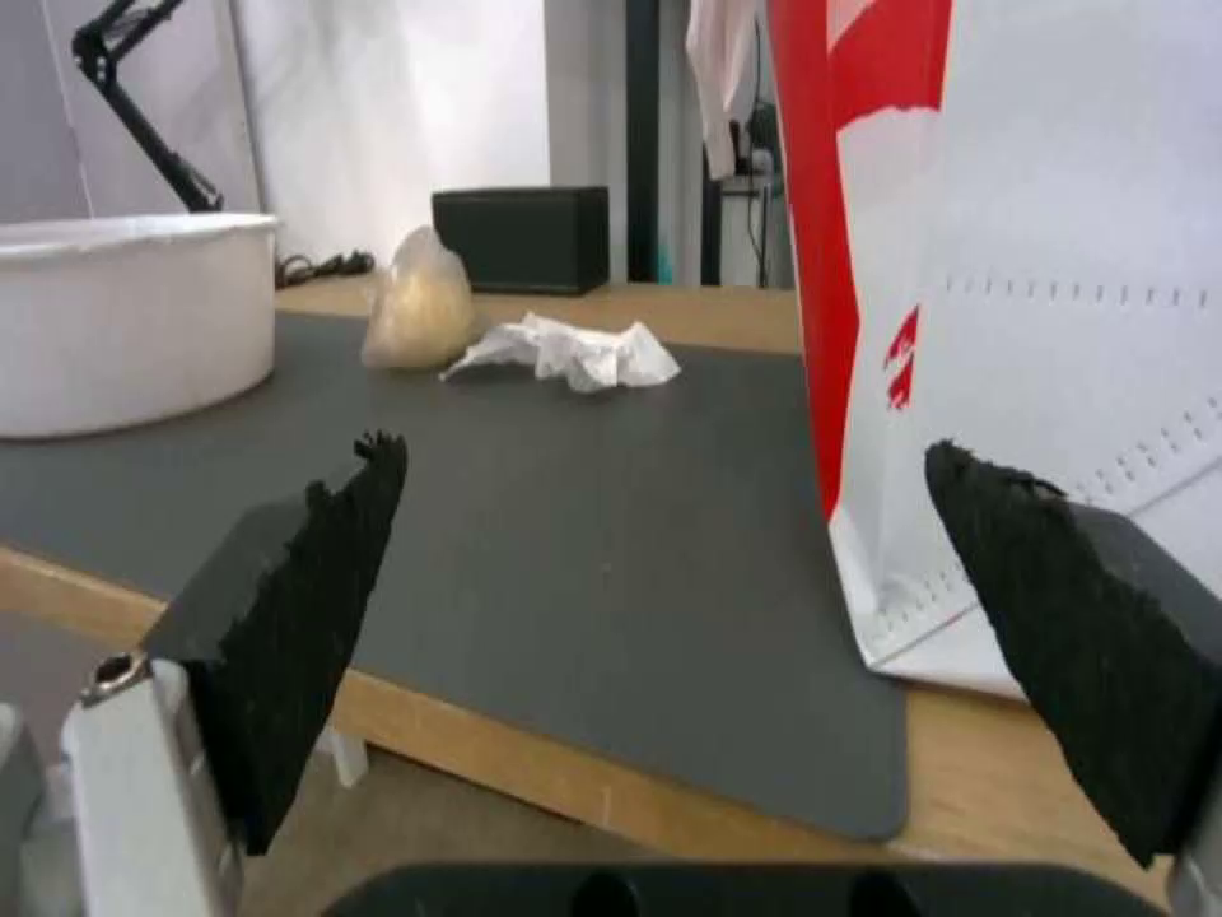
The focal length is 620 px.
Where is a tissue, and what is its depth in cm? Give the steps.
Location: (572, 354)
Edges: (474, 344), (678, 364)
Size in the image = sqrt((678 - 474)**2 + (364 - 344)**2) = 205 px
True size ~ 15.3 cm
Distance = focal length * true size / size in the image = 620 * 15.3 / 205 = 46.3 cm
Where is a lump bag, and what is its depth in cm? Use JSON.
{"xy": [419, 305], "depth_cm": 48.4}
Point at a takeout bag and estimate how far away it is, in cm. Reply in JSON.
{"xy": [1045, 317], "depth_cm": 16.3}
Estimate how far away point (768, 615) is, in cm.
23.5
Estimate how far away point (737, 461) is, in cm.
34.6
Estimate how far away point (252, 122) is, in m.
1.047
